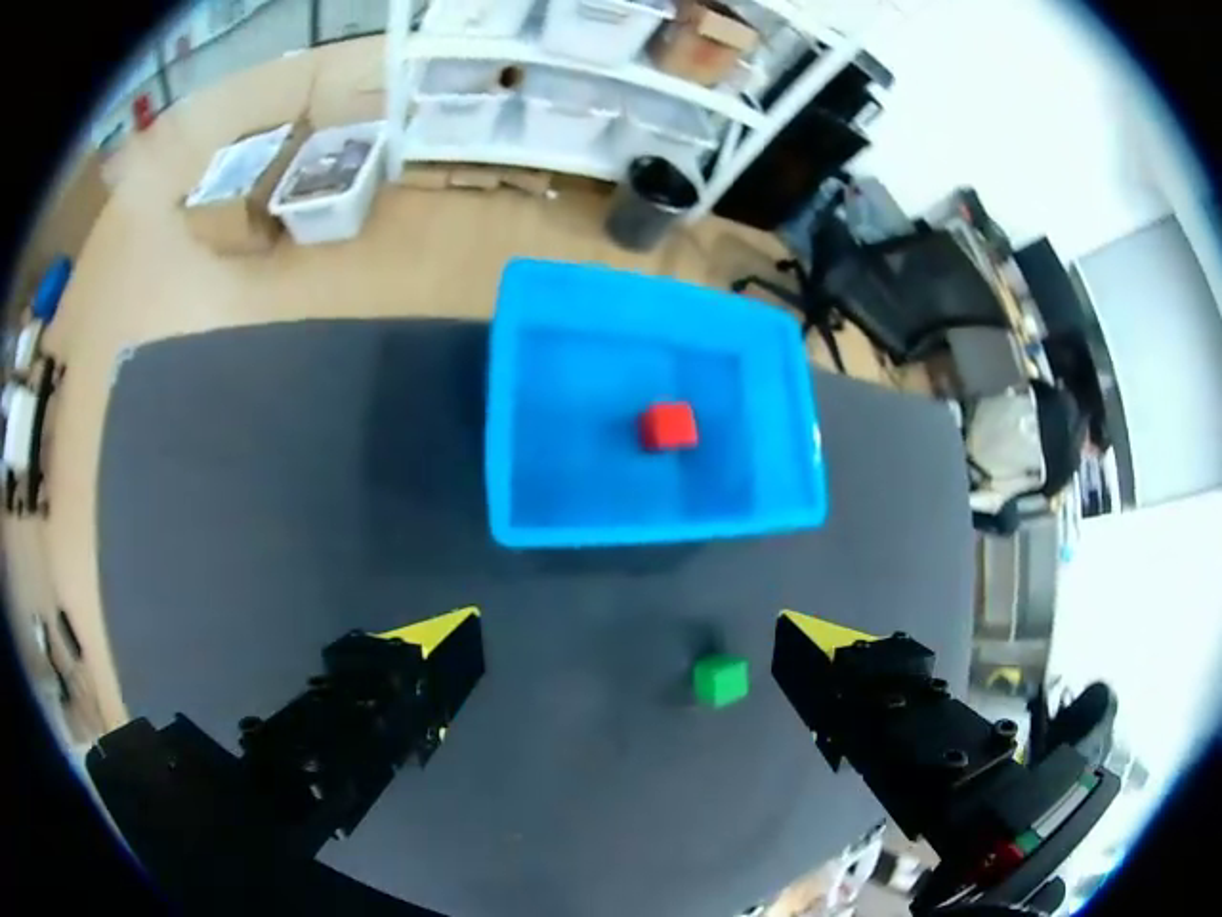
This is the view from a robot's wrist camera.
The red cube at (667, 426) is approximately 0.041 m in width.
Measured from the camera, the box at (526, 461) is 0.267 m away.
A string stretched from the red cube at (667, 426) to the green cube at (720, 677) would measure 0.188 m.
